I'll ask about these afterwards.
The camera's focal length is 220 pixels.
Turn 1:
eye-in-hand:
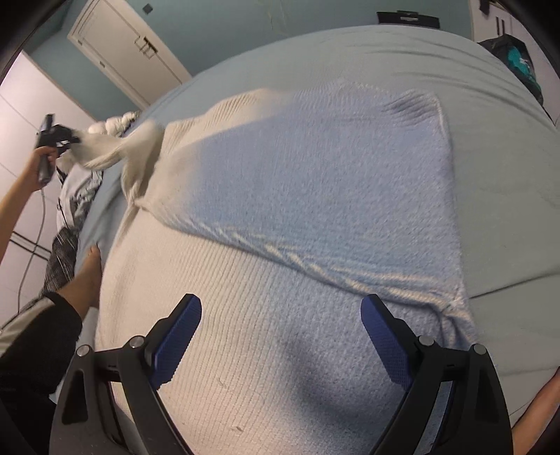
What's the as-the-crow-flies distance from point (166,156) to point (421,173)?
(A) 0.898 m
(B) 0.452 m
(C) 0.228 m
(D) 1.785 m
B
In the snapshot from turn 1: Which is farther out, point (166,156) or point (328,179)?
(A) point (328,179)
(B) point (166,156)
B
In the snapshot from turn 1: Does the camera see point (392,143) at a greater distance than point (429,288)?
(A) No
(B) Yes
B
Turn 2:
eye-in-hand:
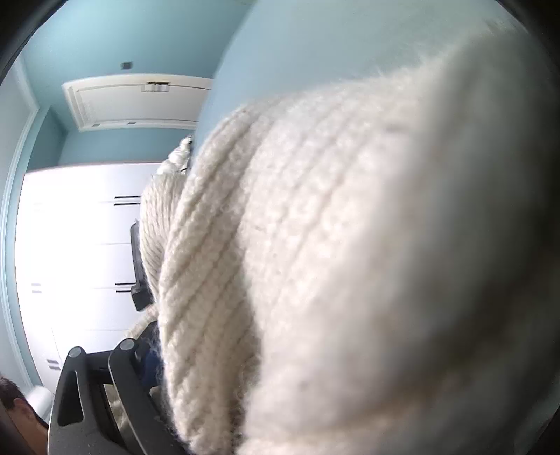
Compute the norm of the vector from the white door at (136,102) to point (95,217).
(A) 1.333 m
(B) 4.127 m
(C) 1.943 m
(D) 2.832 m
A
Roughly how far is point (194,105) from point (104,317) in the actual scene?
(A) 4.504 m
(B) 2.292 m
B
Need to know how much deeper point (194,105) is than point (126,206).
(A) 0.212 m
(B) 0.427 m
B
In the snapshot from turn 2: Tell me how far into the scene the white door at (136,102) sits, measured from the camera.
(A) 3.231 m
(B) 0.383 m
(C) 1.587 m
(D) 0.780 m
C
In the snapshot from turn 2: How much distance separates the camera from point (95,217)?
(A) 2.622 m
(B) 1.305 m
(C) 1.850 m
B
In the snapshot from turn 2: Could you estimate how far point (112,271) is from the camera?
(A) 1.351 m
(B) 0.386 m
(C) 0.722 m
A
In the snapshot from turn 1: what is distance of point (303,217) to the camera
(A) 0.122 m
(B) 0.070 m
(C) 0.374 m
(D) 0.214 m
D
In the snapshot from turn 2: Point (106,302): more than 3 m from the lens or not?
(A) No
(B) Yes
A
